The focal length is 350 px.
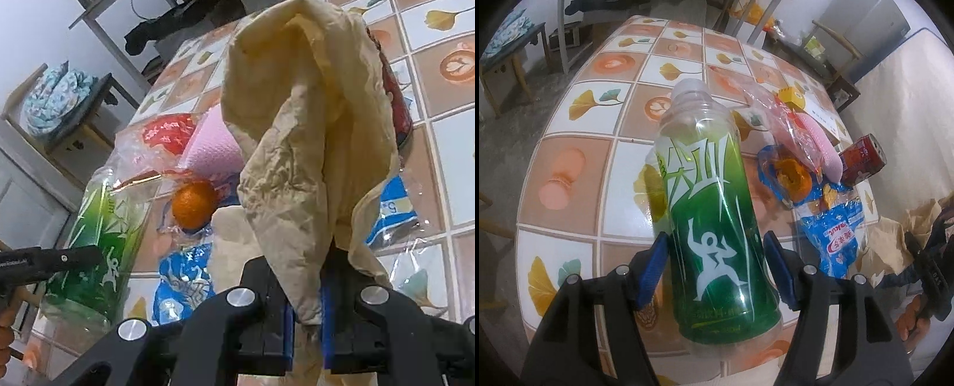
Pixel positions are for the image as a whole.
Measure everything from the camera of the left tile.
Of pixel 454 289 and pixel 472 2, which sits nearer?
pixel 454 289

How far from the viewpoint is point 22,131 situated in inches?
55.83

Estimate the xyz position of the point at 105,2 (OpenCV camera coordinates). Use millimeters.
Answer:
(-545, -699, 1155)

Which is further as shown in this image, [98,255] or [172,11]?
[172,11]

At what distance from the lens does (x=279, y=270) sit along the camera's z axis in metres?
0.087

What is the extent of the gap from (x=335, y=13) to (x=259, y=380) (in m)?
0.199

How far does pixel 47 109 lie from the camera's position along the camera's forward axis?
4.785ft

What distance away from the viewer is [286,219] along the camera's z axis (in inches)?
3.37

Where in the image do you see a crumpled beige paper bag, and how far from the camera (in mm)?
(307,131), 82 mm

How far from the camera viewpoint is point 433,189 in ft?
0.643

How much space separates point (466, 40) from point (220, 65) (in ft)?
1.273

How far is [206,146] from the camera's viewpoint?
11.14 inches

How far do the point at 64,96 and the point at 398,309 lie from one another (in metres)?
1.701

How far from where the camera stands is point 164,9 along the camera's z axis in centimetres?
173.2

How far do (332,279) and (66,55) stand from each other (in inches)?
78.63

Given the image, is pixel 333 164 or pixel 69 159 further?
pixel 69 159

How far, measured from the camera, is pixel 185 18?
4.209ft

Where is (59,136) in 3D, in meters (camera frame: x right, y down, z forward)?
(-0.801, -0.218, 1.409)
